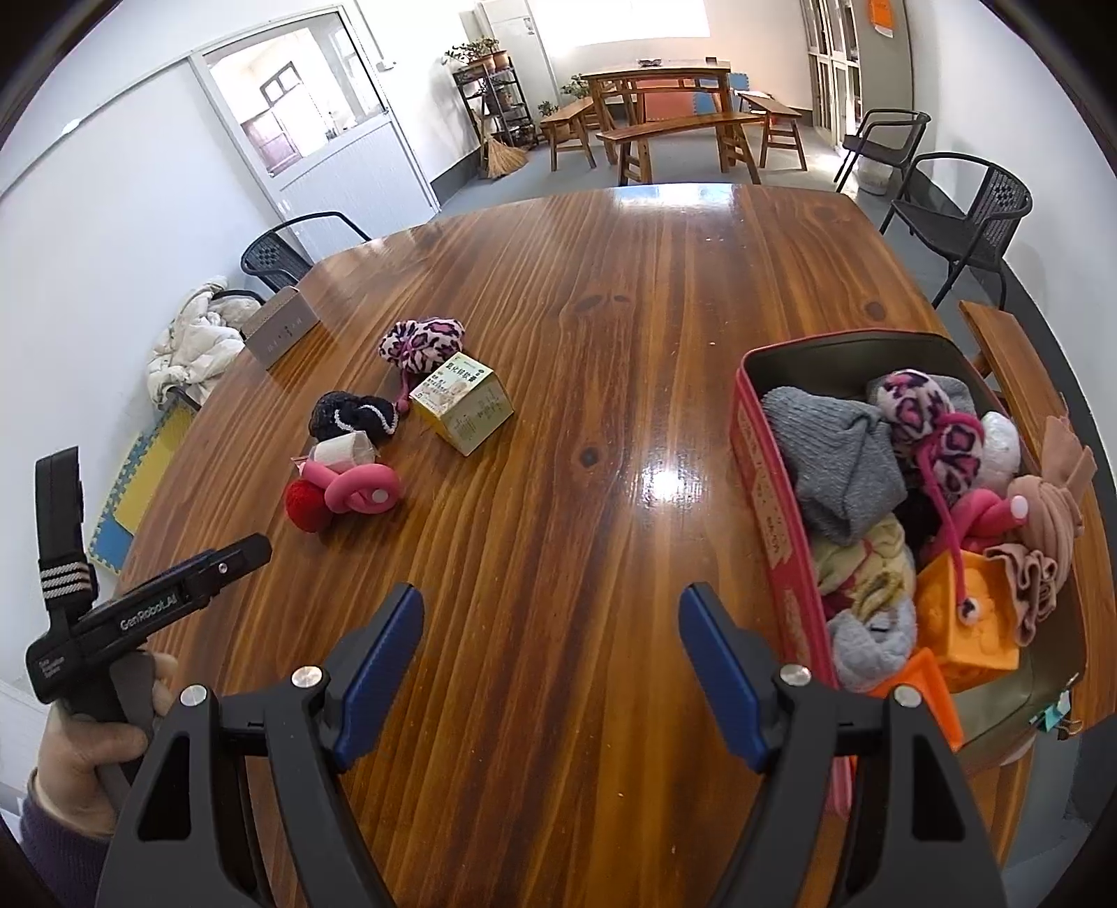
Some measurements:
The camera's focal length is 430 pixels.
- Based on the image, is the yellow carton @ (463, 399) less than 0.07 metres across? Reply YES or NO.
= YES
- The yellow carton @ (463, 399) doesn't move. Which way, right or left, does the container @ (893, 351) need to travel in the image to reach it?
= left
